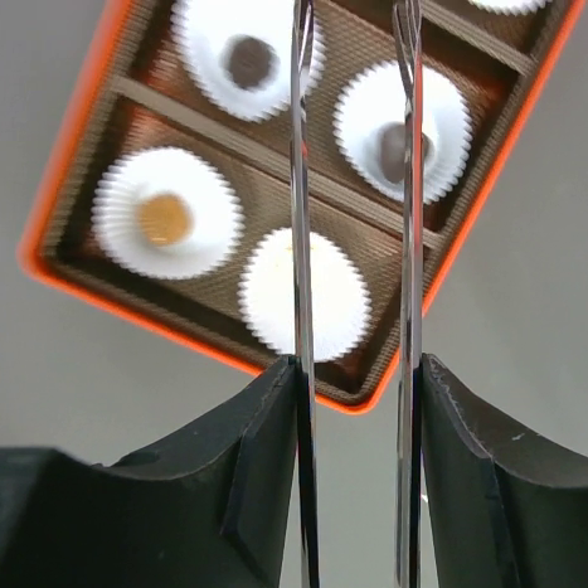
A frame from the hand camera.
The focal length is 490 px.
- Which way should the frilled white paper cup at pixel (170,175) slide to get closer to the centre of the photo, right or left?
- Right.
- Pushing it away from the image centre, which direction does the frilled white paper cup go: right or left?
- Left.
